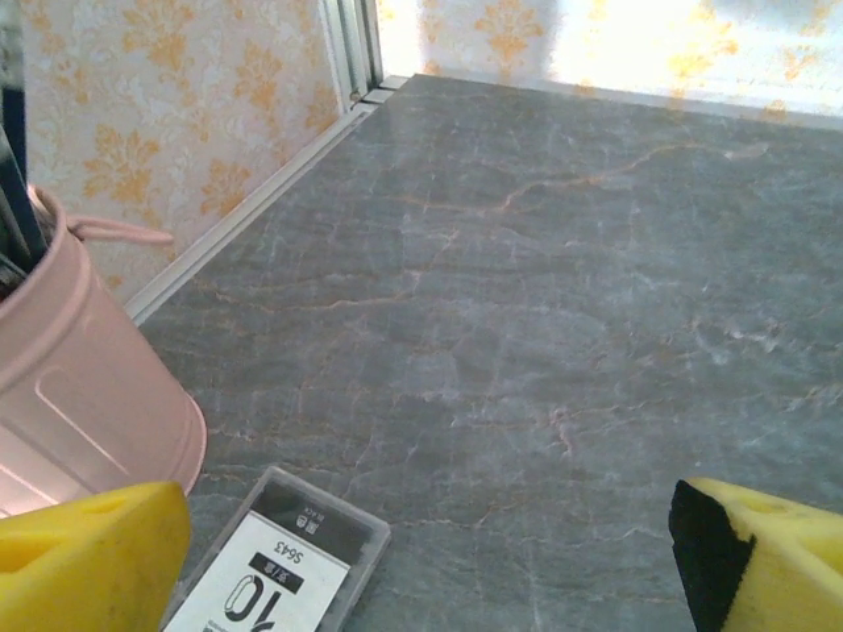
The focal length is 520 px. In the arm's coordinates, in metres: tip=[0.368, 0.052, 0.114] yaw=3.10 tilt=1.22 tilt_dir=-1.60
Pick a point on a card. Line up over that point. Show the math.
Card: pixel (283, 573)
Where the gripper would land: below the image
Gap right in the image ≈ -0.052 m
Gap up in the image ≈ 0.019 m
Image right, in the arm's axes = (cos(yaw), sin(yaw)) = (cos(3.10), sin(3.10)) = (-0.999, 0.042)
Image up, in the arm's axes = (-sin(yaw), cos(yaw)) = (-0.042, -0.999)
Move = gap right · image right + gap up · image up = -0.052 · (-0.999, 0.042) + 0.019 · (-0.042, -0.999) = (0.051, -0.021) m
Target = tip + move = (0.368, 0.052) + (0.051, -0.021) = (0.419, 0.031) m
Distance to move = √(0.051² + (-0.021)²) = 0.055 m
Lined up already (within 0.02 m)? 0.055 ≥ 0.02, so no
